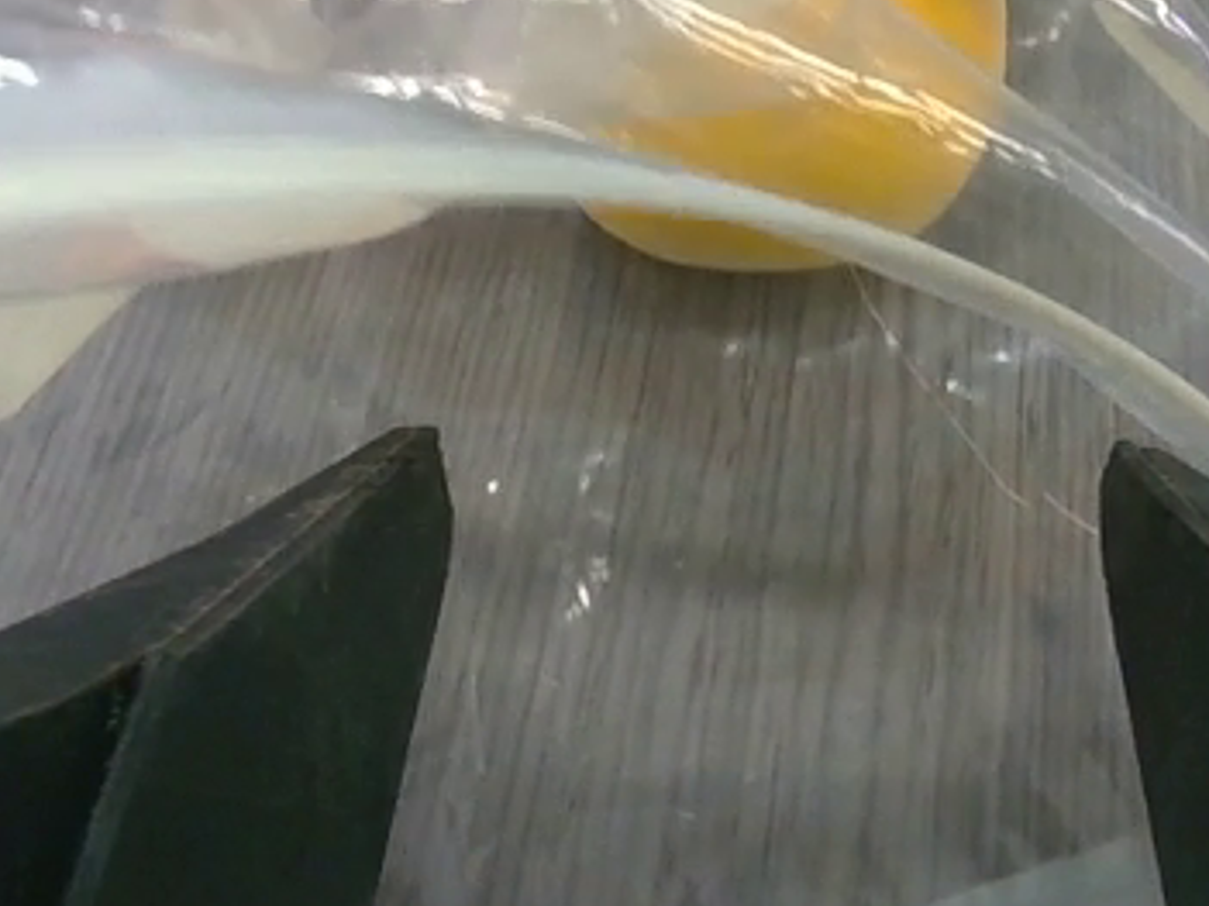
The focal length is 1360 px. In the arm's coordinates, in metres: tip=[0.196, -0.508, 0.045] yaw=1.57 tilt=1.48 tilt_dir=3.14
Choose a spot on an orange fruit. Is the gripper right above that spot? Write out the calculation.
Orange fruit: at (880, 146)
Where the gripper would land: (777, 555)
Gap right in the picture ≈ 0.011 m
Gap up in the picture ≈ 0.026 m
Picture right, in the arm's axes = (cos(yaw), sin(yaw)) = (cos(1.57), sin(1.57)) = (0.001, 1.000)
Picture up, in the arm's axes = (-sin(yaw), cos(yaw)) = (-1.000, 0.001)
Move = gap right × picture right + gap up × picture up = 0.011 × (0.001, 1.000) + 0.026 × (-1.000, 0.001) = (-0.026, 0.011) m
Goal = tip + move = (0.196, -0.508) + (-0.026, 0.011) = (0.170, -0.497) m
Length of the move = √((-0.026)² + 0.011²) = 0.028 m
Lined up (within 0.02 m)? 0.028 ≥ 0.02, so no
